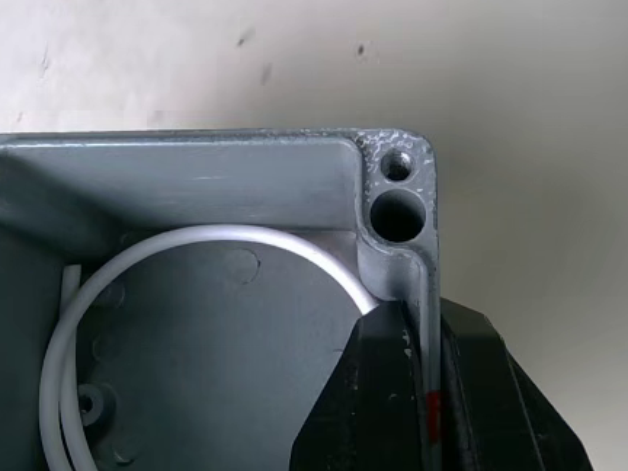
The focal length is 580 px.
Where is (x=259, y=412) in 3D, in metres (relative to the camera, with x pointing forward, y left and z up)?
(0.104, 0.010, -0.032)

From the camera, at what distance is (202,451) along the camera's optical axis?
0.105 m

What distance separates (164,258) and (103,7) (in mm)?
82

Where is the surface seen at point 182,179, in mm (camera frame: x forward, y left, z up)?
(94, 21, 9)

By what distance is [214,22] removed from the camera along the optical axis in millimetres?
150

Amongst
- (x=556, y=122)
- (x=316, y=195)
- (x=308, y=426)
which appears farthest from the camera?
(x=556, y=122)

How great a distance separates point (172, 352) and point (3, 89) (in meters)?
0.091

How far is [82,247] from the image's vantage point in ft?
0.359

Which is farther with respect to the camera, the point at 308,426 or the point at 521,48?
the point at 521,48

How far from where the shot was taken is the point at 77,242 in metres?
0.108

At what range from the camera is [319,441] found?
0.064 m

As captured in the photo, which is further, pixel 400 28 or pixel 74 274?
pixel 400 28

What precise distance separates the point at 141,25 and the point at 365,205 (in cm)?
10.2

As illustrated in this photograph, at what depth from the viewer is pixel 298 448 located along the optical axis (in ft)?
0.208

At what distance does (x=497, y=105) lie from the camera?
0.137 metres

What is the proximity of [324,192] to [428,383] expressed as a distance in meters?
0.036

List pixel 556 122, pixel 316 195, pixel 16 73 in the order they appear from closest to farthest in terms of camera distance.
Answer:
1. pixel 316 195
2. pixel 556 122
3. pixel 16 73

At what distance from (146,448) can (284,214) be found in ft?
0.166

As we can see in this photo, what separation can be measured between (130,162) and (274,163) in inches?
0.85

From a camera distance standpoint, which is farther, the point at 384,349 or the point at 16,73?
the point at 16,73

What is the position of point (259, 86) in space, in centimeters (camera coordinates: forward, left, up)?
(14.2, 1.3, 3.6)

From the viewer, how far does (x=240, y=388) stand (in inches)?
4.20

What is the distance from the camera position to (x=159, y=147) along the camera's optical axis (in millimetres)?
83
